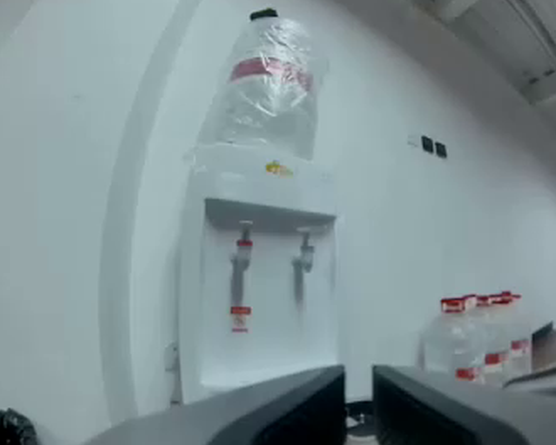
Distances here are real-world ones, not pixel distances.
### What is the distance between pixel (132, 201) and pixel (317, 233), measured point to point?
It comes to 555 mm.

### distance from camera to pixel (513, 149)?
Looks like 1641 mm.

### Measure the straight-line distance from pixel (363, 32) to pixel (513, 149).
Straight line: 1702 mm.

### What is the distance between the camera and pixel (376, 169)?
I'd estimate 1072 mm.

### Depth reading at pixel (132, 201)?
The depth is 717 mm.

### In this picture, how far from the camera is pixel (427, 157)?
It's 1205 mm away.

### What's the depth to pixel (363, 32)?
Looks like 1310 mm.

